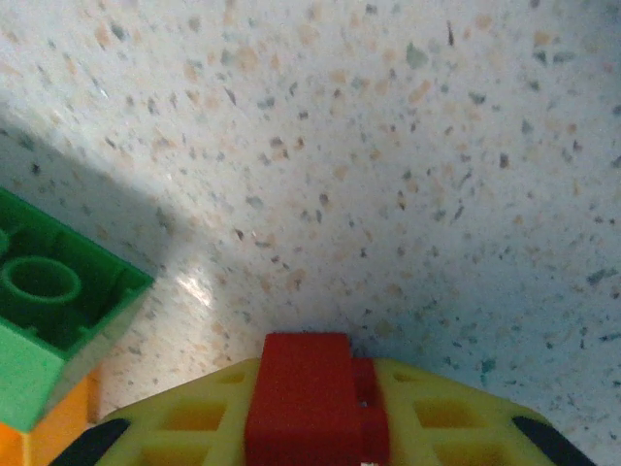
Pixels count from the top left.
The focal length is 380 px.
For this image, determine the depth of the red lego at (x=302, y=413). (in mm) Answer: It's roughly 65 mm from the lens.
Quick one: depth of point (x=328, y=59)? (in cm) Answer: Depth: 7.3 cm.
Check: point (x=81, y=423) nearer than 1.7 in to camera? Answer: no
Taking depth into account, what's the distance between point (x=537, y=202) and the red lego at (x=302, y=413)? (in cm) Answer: It's about 6.3 cm.
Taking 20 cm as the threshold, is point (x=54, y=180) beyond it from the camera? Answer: no
